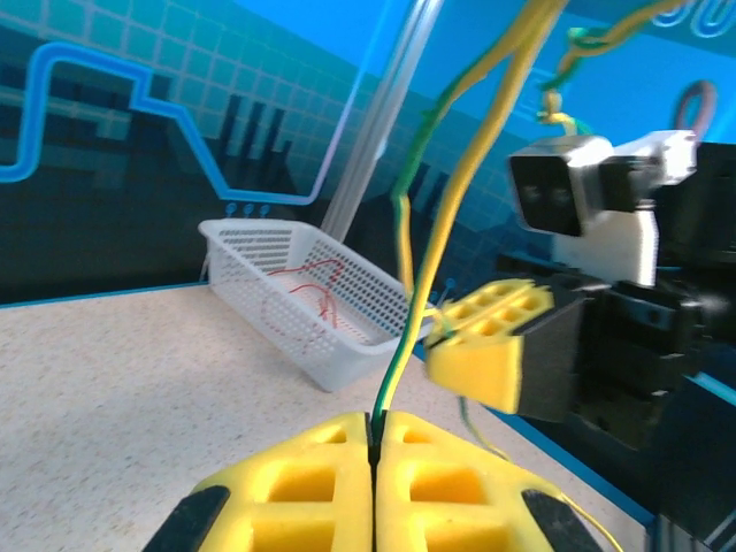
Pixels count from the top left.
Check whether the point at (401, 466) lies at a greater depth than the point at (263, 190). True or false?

false

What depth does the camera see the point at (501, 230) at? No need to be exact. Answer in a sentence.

The point at (501, 230) is at a depth of 76 cm.

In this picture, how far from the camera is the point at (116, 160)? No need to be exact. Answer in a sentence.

The z-distance from the camera to the point at (116, 160) is 54 cm.

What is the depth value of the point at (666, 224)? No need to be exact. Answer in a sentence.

Looking through the camera, the point at (666, 224) is about 24 cm away.

